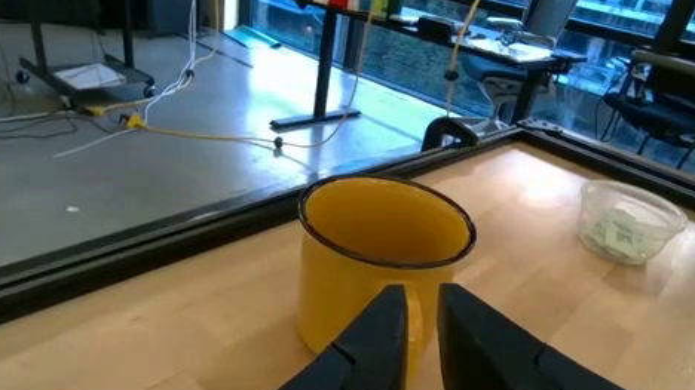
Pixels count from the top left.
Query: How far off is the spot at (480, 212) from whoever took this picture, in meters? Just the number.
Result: 0.543
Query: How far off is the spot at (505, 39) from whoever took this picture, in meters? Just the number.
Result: 2.142
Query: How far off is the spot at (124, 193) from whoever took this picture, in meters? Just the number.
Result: 1.904
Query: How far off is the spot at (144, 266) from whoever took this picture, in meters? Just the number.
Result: 0.361
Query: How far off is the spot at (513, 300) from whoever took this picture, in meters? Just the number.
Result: 0.399
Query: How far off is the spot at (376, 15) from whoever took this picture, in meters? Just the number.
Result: 2.183
